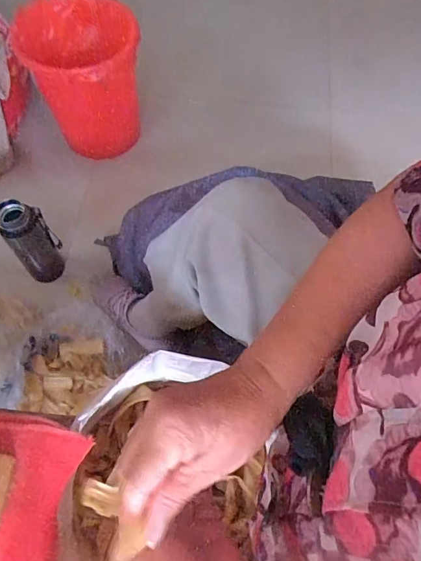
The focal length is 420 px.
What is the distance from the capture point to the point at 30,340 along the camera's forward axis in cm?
70.6

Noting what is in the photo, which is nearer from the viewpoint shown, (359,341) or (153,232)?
(359,341)

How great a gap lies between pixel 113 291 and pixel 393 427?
66.4cm

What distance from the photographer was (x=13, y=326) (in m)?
0.733

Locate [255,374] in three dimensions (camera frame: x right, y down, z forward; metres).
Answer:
(0.031, 0.064, 0.286)

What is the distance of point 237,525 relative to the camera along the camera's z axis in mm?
523

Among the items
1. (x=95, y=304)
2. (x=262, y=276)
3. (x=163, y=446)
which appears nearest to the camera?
(x=163, y=446)

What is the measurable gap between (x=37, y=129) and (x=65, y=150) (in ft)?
0.240

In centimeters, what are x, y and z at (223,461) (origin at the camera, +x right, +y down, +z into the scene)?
(0.8, 11.2, 25.6)

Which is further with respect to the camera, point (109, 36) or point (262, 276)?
point (109, 36)

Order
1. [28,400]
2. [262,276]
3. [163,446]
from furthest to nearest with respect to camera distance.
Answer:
1. [28,400]
2. [262,276]
3. [163,446]

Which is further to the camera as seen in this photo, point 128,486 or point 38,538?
point 38,538

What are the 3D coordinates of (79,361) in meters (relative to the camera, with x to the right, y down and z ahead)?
(-0.234, 0.146, 0.751)

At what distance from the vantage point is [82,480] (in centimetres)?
53.1

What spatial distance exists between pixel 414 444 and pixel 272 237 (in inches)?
11.09

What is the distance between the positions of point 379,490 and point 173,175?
105.3 centimetres

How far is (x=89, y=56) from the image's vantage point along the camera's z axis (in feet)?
3.102

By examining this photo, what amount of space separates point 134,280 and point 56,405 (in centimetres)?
25.7

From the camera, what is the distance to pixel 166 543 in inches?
10.39

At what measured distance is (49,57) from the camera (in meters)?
0.951

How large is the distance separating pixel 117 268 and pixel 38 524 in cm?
53.9

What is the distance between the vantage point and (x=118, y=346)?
762mm

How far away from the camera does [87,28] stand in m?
0.891
